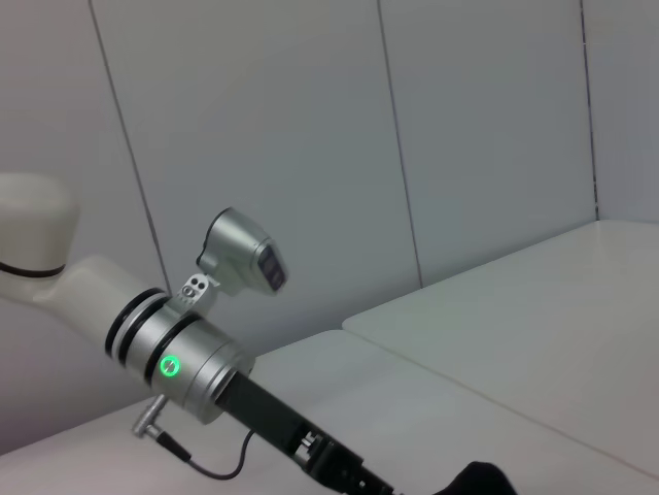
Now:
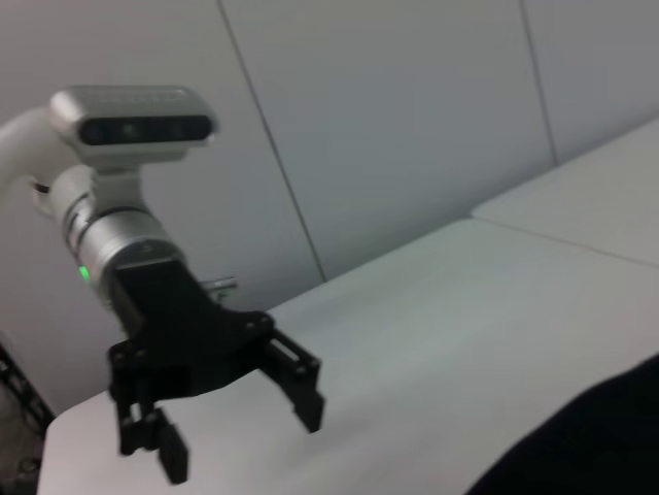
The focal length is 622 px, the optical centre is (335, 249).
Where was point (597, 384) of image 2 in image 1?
out of view
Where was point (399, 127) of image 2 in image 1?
[282, 235]
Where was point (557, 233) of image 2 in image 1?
[415, 356]
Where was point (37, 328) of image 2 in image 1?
out of view
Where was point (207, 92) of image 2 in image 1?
[94, 179]
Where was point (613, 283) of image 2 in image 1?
[455, 413]
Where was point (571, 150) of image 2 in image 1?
[437, 274]
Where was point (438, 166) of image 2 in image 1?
[315, 275]
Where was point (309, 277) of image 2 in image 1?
hidden
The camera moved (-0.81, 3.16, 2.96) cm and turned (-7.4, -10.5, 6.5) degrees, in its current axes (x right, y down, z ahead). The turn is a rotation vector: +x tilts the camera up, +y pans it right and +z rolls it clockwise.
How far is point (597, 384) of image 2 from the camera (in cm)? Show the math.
In image 1: out of view, so can't triangulate
Depth ≈ 44.7 cm
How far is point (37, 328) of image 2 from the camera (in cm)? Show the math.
In image 1: out of view, so can't triangulate
Depth ≈ 79.4 cm
